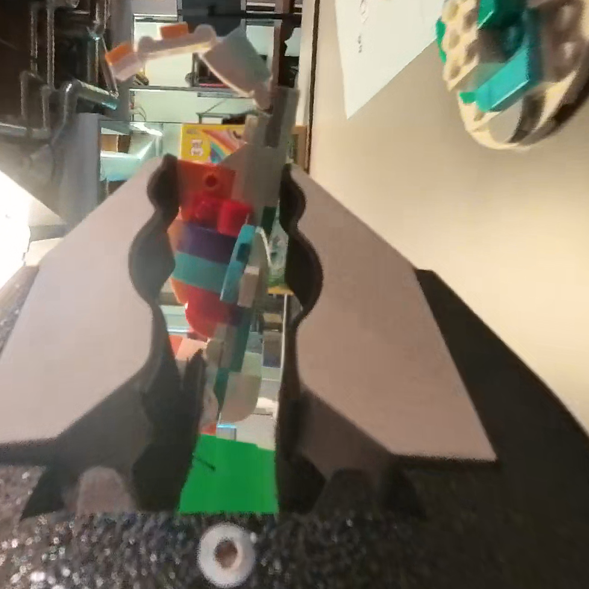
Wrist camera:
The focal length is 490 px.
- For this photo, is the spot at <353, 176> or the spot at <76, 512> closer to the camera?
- the spot at <76, 512>
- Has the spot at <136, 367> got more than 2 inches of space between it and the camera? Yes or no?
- yes
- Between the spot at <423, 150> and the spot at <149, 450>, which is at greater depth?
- the spot at <423, 150>
